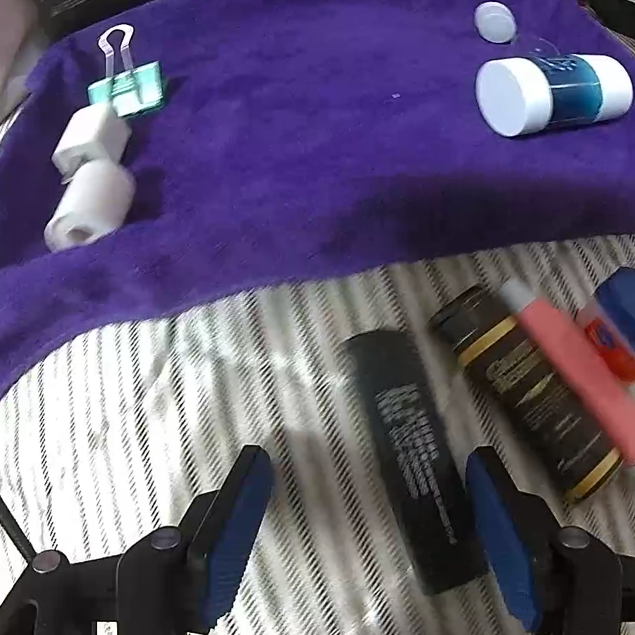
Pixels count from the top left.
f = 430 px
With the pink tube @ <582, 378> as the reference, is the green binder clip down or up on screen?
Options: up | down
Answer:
up
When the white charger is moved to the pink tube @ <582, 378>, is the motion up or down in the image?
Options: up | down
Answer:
down
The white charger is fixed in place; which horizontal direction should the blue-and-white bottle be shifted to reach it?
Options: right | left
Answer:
left
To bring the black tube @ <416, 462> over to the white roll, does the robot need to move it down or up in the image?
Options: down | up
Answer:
up
